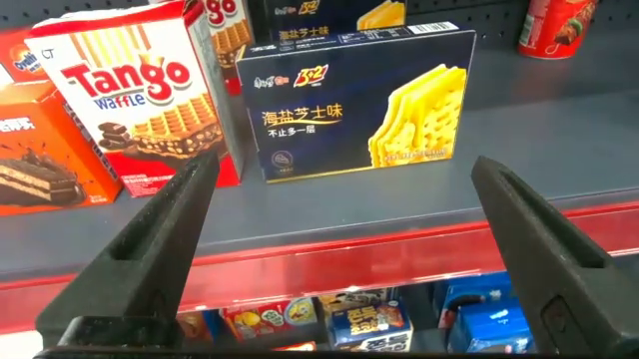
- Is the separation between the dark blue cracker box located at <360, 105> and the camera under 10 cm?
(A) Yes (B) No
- B
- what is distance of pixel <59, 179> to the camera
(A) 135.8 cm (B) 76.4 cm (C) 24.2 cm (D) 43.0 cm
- C
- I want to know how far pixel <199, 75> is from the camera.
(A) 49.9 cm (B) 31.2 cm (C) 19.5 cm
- C
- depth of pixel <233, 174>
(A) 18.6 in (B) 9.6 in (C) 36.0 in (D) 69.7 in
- B
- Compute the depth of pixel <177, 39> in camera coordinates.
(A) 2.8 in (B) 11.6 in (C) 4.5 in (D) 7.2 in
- D
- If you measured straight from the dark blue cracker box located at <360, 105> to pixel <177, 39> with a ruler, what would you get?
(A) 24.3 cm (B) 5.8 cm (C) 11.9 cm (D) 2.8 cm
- C
